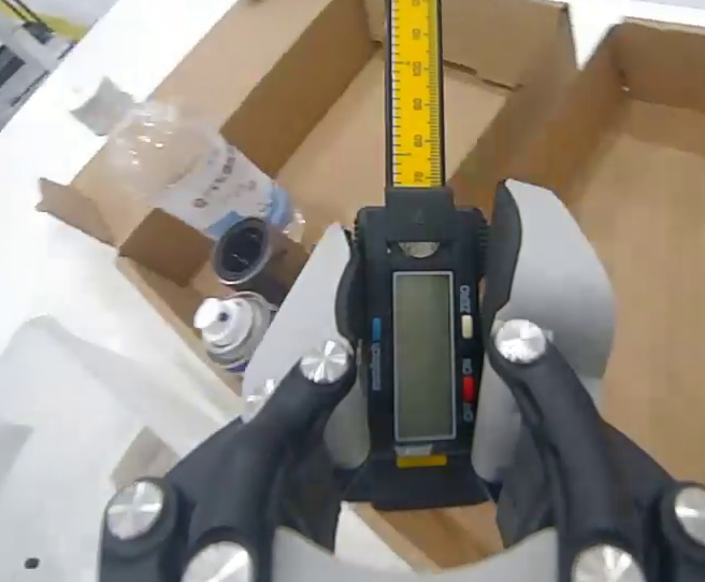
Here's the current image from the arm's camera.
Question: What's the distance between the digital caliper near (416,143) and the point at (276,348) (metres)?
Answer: 0.06 metres

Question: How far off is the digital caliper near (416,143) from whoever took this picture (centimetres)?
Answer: 12 centimetres

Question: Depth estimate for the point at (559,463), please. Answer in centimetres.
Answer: 7 centimetres

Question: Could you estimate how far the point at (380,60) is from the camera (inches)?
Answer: 18 inches

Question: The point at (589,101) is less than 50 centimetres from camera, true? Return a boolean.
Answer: true

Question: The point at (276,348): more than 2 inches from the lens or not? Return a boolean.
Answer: true

